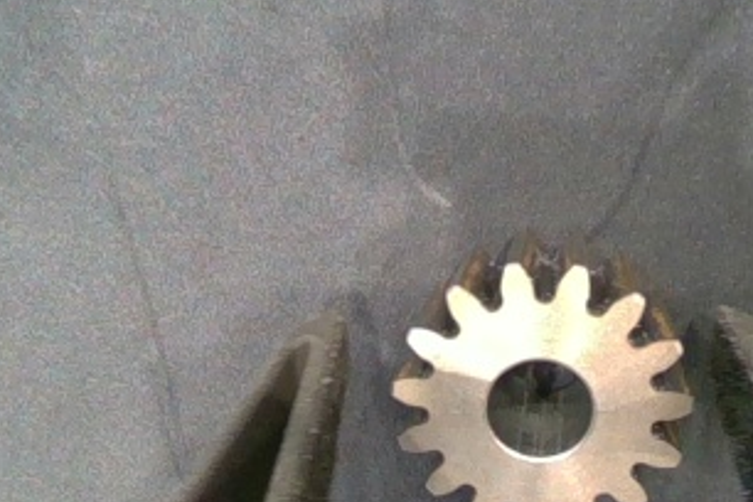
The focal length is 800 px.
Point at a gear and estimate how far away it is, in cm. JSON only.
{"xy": [549, 407], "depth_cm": 12.1}
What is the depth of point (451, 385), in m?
0.112
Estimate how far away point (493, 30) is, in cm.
11.7
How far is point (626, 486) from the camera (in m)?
0.114
